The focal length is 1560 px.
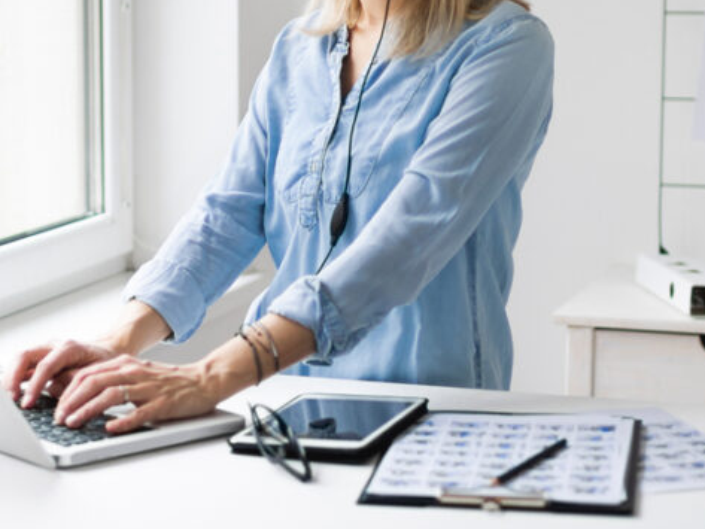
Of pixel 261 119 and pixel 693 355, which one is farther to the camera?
pixel 693 355

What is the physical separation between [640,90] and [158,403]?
159 centimetres

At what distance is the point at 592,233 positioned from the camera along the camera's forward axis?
9.20 feet

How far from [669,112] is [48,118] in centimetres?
108

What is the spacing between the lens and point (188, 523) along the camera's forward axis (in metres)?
1.14

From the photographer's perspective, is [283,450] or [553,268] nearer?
[283,450]

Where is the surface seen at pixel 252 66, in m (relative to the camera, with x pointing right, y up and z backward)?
(-0.17, 0.34, -2.63)

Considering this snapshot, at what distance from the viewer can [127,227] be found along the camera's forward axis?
8.63ft

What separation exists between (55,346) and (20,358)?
37mm

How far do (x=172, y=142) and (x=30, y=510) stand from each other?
152 centimetres

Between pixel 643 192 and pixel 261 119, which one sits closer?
pixel 261 119

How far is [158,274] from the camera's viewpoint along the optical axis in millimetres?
1729

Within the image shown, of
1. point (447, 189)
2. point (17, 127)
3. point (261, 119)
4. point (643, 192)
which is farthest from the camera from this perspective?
point (643, 192)

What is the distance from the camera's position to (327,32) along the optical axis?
1.79 m

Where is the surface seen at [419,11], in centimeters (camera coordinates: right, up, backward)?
(7, 28, -170)

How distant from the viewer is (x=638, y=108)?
2.76 meters

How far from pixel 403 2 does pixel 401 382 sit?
16.4 inches

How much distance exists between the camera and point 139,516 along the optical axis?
3.79ft

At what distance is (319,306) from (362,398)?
10 centimetres

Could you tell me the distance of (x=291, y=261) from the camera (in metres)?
1.74

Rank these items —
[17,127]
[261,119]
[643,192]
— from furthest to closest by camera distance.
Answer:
1. [643,192]
2. [17,127]
3. [261,119]

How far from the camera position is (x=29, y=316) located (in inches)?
87.9

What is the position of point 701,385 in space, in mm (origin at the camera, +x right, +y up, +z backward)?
(514, -178, -2344)
